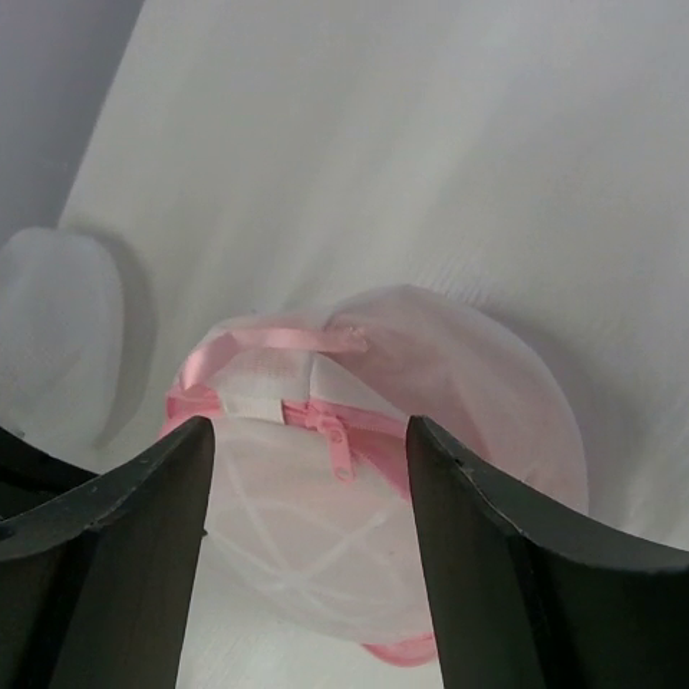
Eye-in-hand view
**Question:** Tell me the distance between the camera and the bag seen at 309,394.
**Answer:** 18 centimetres.

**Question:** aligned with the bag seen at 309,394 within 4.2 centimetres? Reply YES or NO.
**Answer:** YES.

